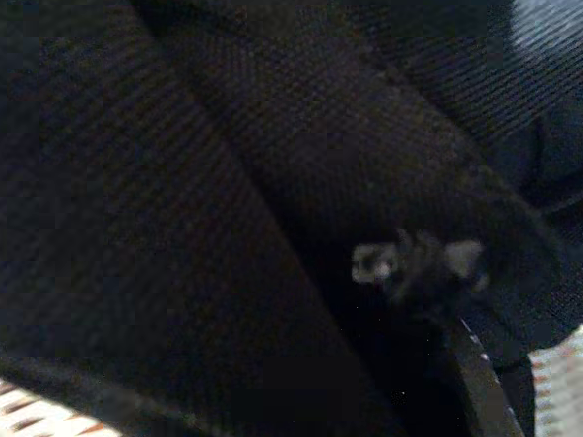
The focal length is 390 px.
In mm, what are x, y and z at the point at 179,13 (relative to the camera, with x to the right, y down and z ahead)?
(-26, -48, 91)

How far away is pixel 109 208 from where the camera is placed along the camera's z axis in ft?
0.21

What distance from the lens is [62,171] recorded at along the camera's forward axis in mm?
63

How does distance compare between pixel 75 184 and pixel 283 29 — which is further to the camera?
pixel 283 29

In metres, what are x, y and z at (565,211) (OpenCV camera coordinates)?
(0.078, -0.002, 0.110)

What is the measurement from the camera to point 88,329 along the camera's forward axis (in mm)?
60

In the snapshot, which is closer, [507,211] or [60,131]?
[60,131]

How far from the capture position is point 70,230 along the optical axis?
6.1cm

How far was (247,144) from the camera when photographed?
88 mm

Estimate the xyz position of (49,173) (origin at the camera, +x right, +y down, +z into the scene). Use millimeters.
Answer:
(-38, -7, 62)

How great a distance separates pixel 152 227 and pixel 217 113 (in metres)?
0.03

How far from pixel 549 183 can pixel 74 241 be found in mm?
120

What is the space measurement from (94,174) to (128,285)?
19mm

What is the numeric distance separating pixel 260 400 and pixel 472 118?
87 mm

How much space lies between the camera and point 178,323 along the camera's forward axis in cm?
6.4

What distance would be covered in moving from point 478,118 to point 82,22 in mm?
95

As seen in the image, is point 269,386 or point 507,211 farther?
point 507,211

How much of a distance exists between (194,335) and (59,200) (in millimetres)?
30

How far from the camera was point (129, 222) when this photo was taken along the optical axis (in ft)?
0.21

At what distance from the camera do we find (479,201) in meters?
0.10

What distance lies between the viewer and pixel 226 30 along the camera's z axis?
0.306 ft
